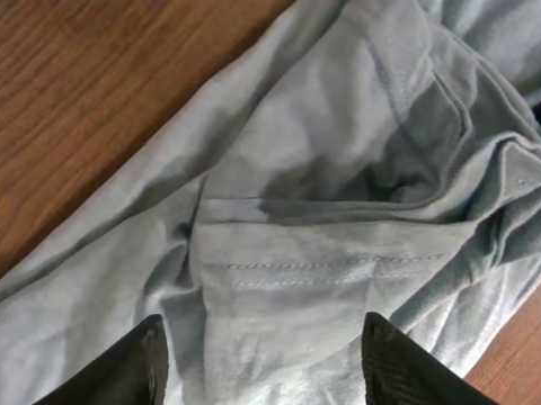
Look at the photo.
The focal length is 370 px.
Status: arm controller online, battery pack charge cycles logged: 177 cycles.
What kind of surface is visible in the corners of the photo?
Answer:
It is a brown surface with a wood grain.
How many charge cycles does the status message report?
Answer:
The status message reports 177 cycles.
What distance is the pale blue-grey T-shirt at (334,169) from the camera at? Roughly is fine.
Answer:
15 cm
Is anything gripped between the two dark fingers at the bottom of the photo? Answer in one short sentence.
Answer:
No, the fingers are open and nothing is clamped between them.
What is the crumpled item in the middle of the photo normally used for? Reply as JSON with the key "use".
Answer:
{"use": "wearing as clothing"}
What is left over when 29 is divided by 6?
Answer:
A remainder of 5
